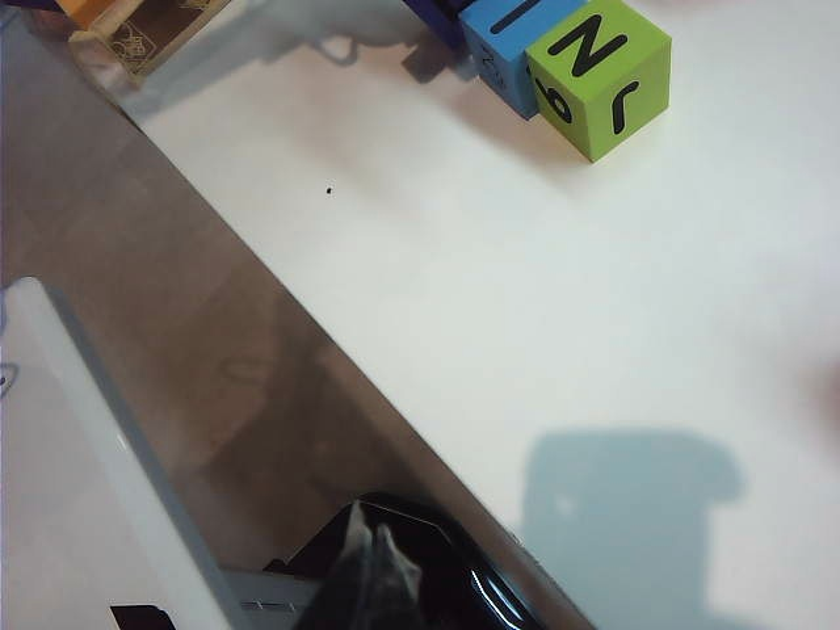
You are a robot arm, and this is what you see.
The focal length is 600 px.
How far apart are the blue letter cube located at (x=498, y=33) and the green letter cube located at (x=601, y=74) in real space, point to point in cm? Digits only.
6.5

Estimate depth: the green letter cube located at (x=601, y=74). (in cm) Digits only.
28.6

